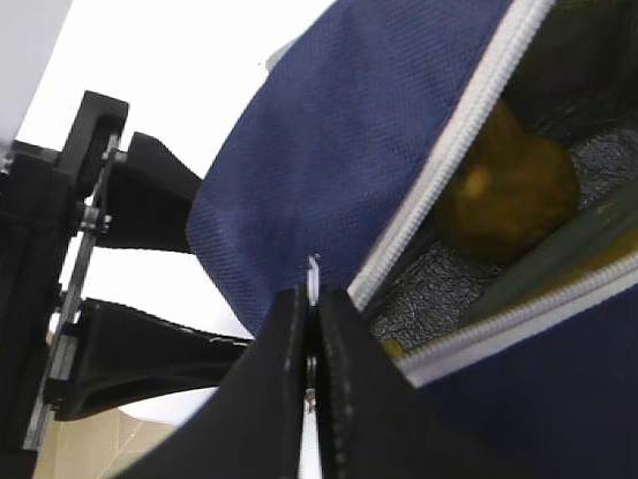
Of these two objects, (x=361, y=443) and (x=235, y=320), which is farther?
(x=235, y=320)

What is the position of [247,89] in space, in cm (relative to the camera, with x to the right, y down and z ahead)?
(-5.3, -11.2, 41.6)

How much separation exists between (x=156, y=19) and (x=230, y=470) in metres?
0.47

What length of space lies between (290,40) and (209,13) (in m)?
0.08

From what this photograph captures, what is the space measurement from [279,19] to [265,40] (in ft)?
0.07

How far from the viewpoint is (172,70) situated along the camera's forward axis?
444mm

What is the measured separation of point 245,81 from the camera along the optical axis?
41.9 centimetres

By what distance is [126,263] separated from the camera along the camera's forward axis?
406mm

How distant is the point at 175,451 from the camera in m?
0.07

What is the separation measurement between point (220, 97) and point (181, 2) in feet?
0.35

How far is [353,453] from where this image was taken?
0.218 feet

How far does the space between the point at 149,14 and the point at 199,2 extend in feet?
0.15

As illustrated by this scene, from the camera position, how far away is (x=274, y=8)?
430mm

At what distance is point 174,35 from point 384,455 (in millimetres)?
450

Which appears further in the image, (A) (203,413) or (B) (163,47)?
(B) (163,47)

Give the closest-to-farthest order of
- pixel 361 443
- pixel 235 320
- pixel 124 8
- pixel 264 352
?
pixel 361 443 < pixel 264 352 < pixel 235 320 < pixel 124 8

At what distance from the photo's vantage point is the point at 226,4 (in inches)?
17.60

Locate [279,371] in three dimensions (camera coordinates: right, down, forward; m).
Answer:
(-0.006, 0.020, 0.086)

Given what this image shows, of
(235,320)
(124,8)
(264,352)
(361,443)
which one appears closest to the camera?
(361,443)

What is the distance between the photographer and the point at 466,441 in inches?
2.73

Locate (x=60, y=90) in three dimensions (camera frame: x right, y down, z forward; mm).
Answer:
(-219, -126, 475)

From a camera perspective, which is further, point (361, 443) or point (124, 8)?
point (124, 8)

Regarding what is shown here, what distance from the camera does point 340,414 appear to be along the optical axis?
0.248 feet
